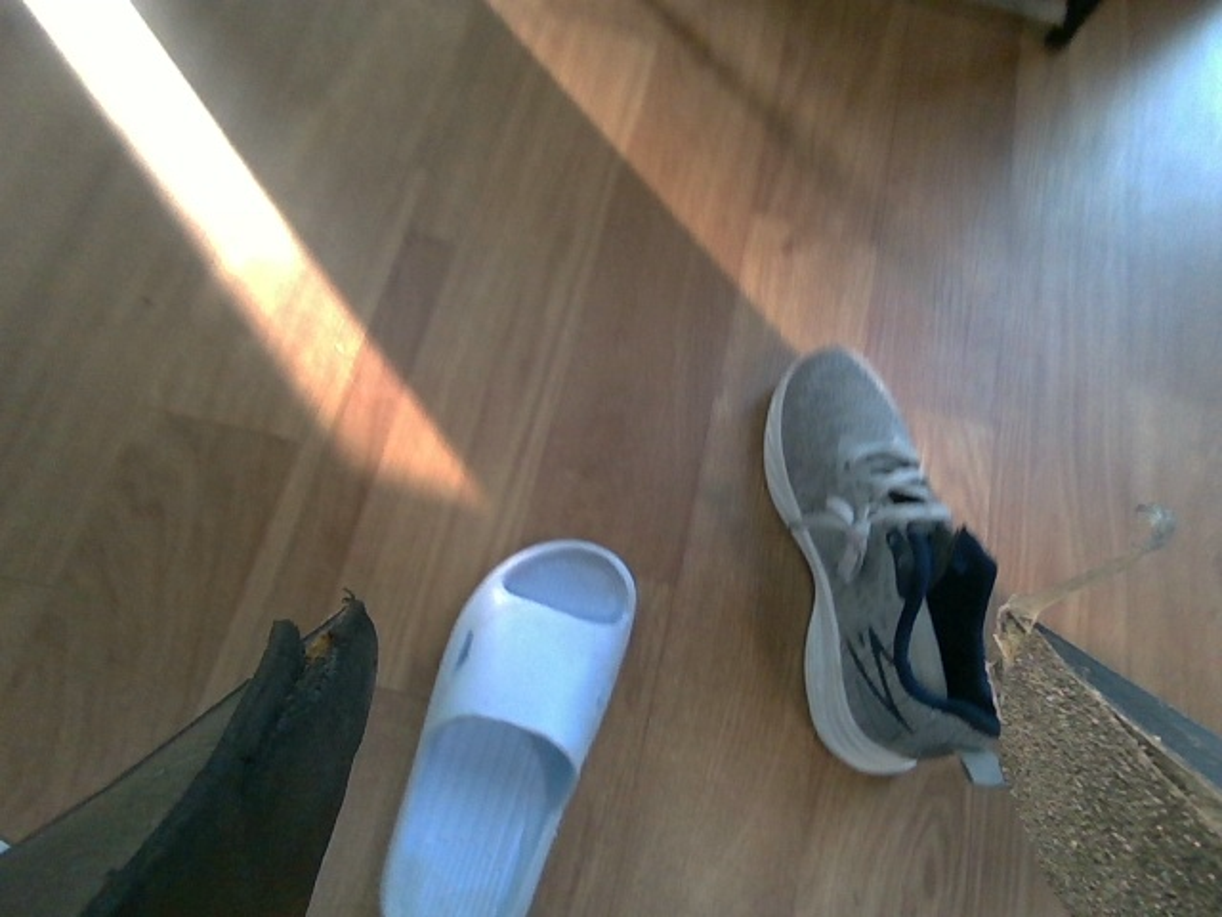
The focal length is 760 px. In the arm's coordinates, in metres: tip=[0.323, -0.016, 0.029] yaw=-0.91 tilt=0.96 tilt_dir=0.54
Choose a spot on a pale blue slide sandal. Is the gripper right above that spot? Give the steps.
Pale blue slide sandal: pixel (501, 726)
Where the gripper would land: (497, 771)
Gap right in the picture ~ 0.000 m
Gap up in the picture ~ 0.024 m
Picture right, in the arm's axes = (cos(yaw), sin(yaw)) = (cos(-0.91), sin(-0.91)) = (0.614, -0.790)
Picture up, in the arm's axes = (-sin(yaw), cos(yaw)) = (0.790, 0.614)
Move = gap right * picture right + gap up * picture up = 0.000 * (0.614, -0.790) + 0.024 * (0.790, 0.614) = (0.019, 0.015) m
New position = tip + move = (0.323, -0.016) + (0.019, 0.015) = (0.342, -0.001) m
Length of the move = sqrt(0.019**2 + 0.015**2) = 0.024 m
Lined up (within 0.02 m)? 0.024 >= 0.02, so no
